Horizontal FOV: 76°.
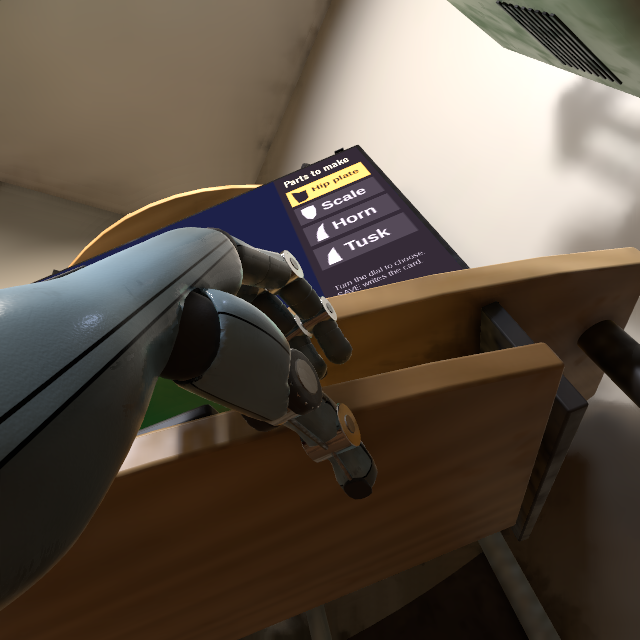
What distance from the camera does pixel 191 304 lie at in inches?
4.14

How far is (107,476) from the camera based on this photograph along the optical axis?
6.8cm

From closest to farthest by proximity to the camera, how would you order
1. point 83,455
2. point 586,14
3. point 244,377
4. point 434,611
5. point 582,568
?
point 83,455 → point 244,377 → point 586,14 → point 582,568 → point 434,611

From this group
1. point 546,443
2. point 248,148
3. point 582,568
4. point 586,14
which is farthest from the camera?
point 248,148

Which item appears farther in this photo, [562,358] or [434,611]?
[434,611]

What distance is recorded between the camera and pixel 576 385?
0.495 metres

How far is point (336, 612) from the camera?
936 mm

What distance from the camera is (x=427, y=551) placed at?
447mm

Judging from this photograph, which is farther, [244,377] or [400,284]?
[400,284]

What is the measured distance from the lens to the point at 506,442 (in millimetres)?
284

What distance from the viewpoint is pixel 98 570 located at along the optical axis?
239 millimetres

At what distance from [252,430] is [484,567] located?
55.3cm

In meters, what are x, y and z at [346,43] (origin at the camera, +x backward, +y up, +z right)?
(-1.386, 0.947, 0.091)

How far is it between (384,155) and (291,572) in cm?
100.3

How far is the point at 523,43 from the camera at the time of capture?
0.396 m

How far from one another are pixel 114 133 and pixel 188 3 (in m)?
0.562

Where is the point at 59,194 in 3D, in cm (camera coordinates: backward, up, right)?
(-175.3, 54.4, -112.8)

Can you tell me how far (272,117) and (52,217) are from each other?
100.7 cm

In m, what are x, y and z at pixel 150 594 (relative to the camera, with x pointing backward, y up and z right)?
(-0.292, -0.198, -0.122)

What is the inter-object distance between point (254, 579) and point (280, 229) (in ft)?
2.095

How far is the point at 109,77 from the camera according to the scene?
152.4cm

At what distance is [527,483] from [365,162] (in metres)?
0.740

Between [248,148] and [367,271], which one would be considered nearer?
[367,271]
